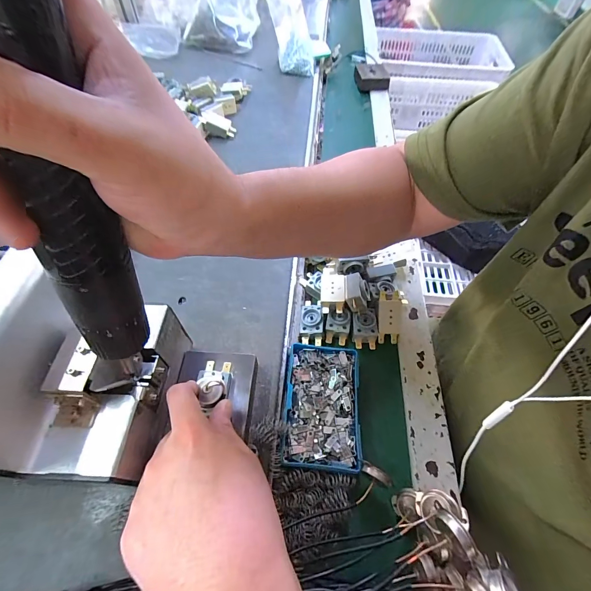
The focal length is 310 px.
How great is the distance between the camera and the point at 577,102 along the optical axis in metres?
0.19

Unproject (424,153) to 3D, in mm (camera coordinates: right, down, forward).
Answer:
(108, -119, 265)

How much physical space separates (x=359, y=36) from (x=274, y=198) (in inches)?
69.43

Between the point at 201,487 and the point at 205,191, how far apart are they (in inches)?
5.85

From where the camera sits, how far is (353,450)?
0.914 ft

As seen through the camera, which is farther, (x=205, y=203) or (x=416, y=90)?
(x=416, y=90)

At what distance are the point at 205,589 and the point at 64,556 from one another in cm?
16.9

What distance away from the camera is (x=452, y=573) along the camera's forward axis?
19.9cm

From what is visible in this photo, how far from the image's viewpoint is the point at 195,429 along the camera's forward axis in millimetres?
191

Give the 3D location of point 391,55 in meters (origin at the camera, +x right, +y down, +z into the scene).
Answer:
(0.438, -1.095, 1.442)

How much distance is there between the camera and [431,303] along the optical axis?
645 mm

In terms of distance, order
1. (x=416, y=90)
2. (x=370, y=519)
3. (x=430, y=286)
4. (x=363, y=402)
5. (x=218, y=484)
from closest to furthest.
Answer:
(x=218, y=484) → (x=370, y=519) → (x=363, y=402) → (x=430, y=286) → (x=416, y=90)

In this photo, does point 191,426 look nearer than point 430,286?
Yes

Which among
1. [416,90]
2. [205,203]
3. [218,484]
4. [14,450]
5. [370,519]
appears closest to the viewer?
[205,203]

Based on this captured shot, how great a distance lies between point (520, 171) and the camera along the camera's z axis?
0.737 ft

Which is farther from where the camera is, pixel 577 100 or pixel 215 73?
pixel 215 73

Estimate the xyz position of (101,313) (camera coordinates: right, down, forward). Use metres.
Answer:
(-0.097, 0.009, 0.156)

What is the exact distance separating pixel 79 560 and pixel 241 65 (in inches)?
33.74

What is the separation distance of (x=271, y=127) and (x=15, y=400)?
1.692 feet

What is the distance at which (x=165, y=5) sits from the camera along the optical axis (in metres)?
0.73

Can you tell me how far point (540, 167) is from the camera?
0.709 ft

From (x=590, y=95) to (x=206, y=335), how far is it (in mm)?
339

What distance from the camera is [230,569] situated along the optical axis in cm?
14.1
